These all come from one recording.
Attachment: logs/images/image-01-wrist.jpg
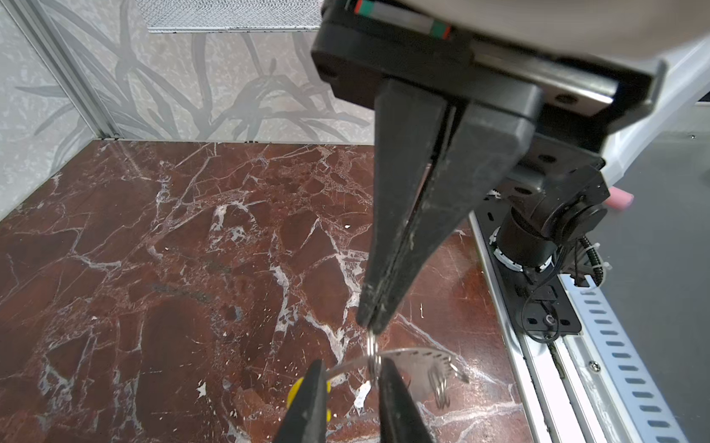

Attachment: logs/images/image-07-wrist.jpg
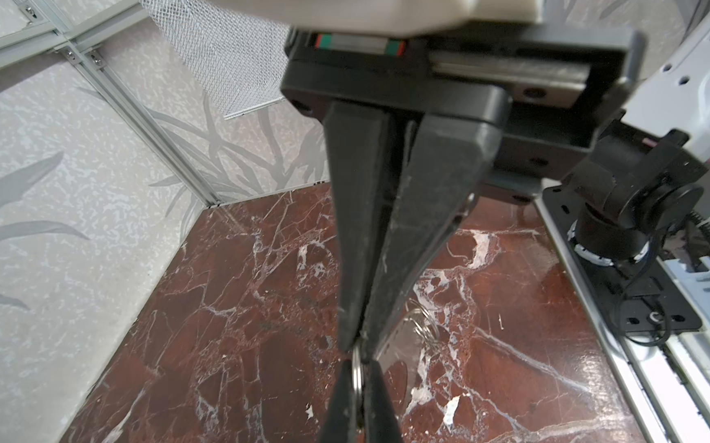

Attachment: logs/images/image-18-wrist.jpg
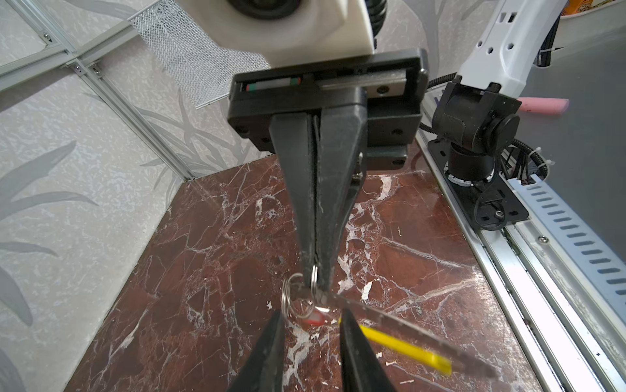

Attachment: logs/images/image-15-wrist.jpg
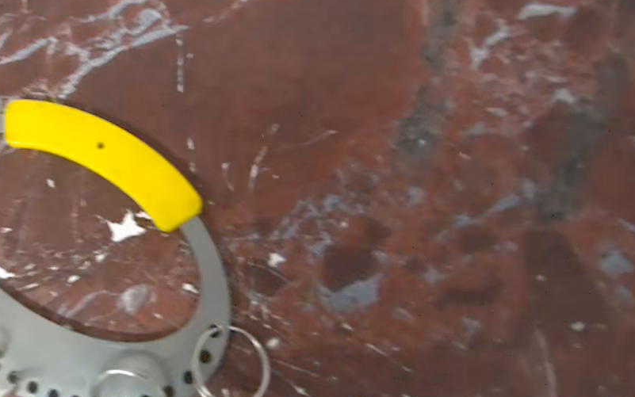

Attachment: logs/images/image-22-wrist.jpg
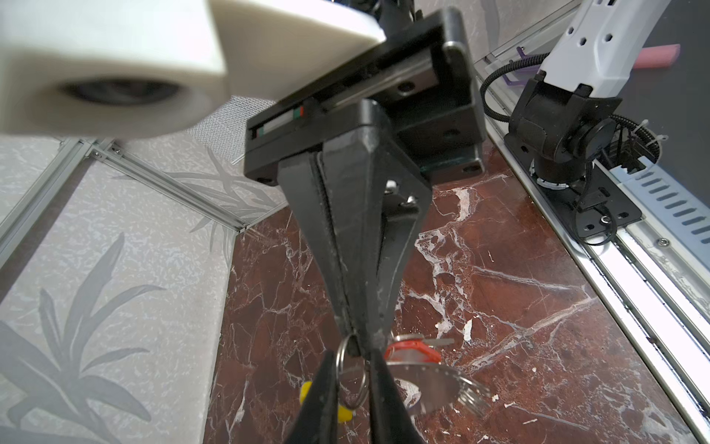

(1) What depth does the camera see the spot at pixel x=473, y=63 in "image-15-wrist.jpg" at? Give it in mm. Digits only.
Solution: 198
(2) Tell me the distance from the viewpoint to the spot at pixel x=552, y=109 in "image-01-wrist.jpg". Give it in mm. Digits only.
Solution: 95
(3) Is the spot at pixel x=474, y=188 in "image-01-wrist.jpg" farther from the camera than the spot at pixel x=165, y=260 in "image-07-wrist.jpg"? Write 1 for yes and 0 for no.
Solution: 0
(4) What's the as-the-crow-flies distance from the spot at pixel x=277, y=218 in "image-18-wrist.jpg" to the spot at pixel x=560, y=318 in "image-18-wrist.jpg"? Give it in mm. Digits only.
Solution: 424
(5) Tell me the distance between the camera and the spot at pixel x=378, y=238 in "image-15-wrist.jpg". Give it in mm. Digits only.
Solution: 186
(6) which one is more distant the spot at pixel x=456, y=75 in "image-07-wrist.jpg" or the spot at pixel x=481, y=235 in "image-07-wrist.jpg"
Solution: spot at pixel x=481, y=235 in "image-07-wrist.jpg"
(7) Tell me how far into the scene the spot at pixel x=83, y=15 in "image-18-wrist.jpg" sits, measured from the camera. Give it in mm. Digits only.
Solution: 492
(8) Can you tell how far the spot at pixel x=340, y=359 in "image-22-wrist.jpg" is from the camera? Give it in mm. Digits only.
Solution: 93
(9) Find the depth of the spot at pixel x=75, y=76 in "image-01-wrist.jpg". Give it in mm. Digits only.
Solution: 528
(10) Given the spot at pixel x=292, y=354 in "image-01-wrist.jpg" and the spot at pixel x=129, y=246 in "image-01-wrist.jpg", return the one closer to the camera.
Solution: spot at pixel x=292, y=354 in "image-01-wrist.jpg"
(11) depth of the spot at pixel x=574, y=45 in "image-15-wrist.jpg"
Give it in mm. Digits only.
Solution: 201
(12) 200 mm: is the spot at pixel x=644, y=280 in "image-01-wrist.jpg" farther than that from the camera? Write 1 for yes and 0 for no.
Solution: 1
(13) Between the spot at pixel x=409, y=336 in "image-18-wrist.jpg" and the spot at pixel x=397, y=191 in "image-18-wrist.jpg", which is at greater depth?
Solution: spot at pixel x=397, y=191 in "image-18-wrist.jpg"
